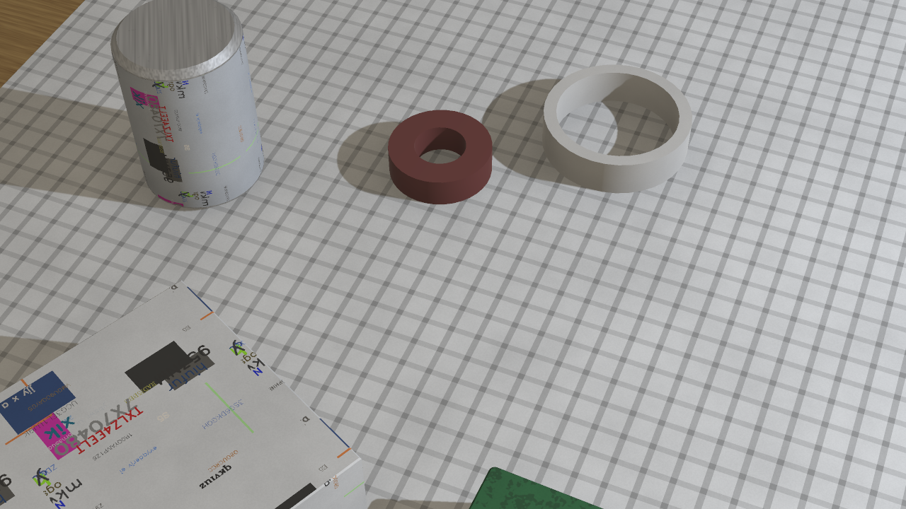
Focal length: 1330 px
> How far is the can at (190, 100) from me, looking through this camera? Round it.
Approx. 74 cm
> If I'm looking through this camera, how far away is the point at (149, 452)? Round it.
Approx. 61 cm
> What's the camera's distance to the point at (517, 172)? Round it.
Approx. 82 cm
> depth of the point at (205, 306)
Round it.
Approx. 67 cm
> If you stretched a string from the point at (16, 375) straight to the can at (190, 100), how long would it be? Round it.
Approx. 18 cm
